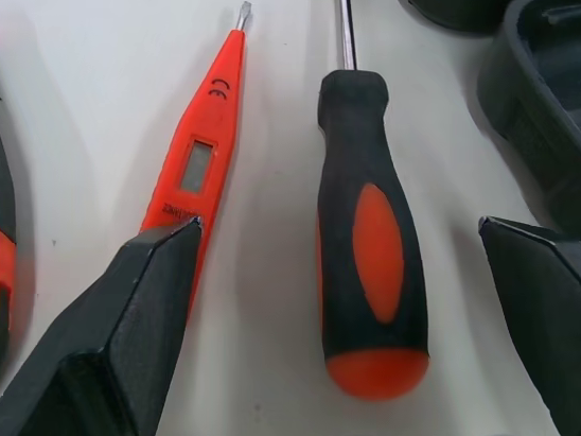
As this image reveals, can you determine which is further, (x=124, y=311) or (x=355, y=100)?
(x=355, y=100)

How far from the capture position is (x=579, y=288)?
65mm

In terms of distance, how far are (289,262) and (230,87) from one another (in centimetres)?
6.1

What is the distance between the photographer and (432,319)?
10.7 centimetres

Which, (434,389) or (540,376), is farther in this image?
(434,389)

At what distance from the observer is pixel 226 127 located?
0.126 m

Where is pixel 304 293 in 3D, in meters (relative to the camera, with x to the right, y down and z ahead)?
(0.004, 0.020, 0.110)

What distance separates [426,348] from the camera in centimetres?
9.1

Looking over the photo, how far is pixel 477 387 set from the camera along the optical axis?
99mm

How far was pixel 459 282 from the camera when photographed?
111mm

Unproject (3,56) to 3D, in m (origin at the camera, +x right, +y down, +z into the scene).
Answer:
(-0.103, -0.058, 0.152)

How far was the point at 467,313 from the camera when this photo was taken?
107 millimetres

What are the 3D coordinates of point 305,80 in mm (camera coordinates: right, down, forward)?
(5, -49, 147)

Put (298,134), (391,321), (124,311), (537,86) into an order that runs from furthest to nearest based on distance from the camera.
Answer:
(298,134) → (537,86) → (391,321) → (124,311)

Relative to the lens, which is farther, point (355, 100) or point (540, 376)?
point (355, 100)

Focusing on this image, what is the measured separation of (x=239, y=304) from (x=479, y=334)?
0.062m

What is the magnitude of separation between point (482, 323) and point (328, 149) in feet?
0.205

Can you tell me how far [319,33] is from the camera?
159mm

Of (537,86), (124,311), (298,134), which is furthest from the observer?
(298,134)

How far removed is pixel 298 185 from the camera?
126 millimetres

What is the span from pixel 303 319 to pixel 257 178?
4.5 centimetres

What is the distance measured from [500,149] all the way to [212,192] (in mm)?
92

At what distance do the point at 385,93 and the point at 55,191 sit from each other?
101mm
